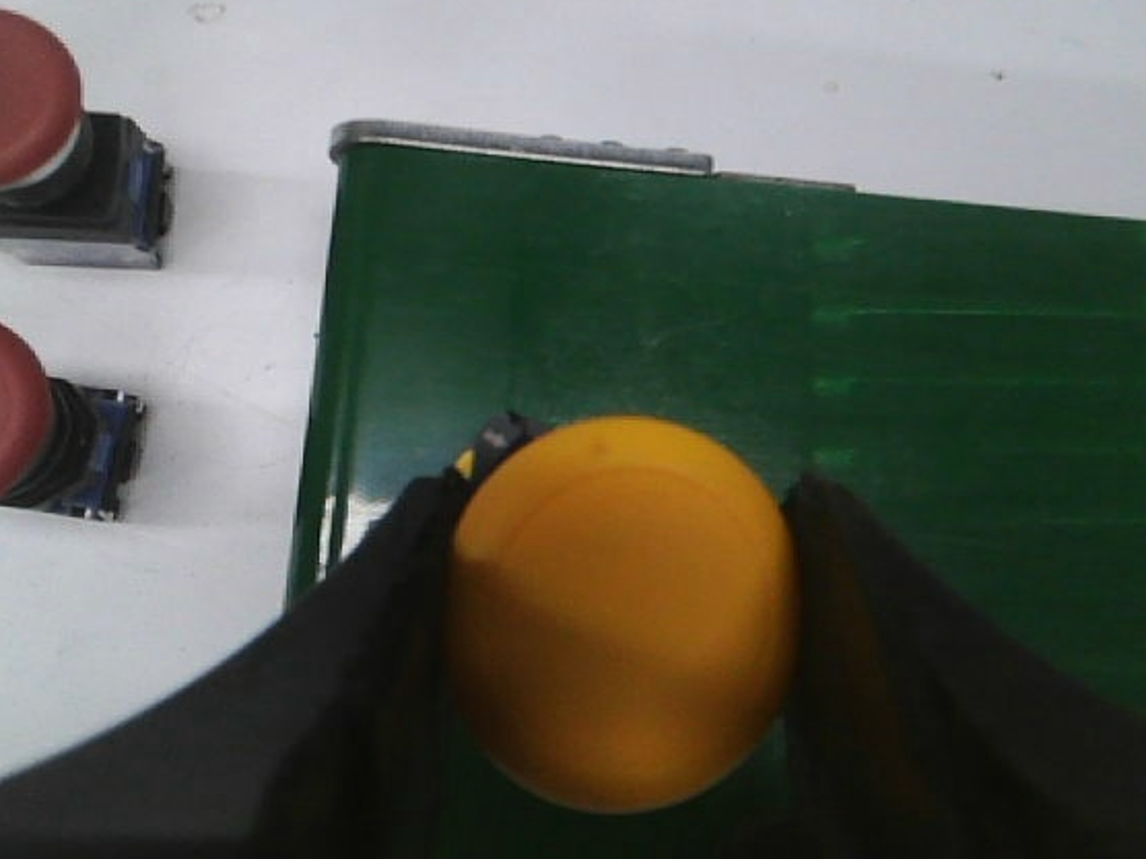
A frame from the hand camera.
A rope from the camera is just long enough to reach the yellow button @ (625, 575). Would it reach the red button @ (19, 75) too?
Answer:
no
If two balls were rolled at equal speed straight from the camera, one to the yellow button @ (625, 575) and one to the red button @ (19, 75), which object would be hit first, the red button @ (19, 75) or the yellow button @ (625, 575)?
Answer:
the yellow button
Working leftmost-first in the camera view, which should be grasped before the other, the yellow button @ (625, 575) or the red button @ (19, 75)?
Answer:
the red button
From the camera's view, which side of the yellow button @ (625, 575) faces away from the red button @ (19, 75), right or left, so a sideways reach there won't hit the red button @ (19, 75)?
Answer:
right
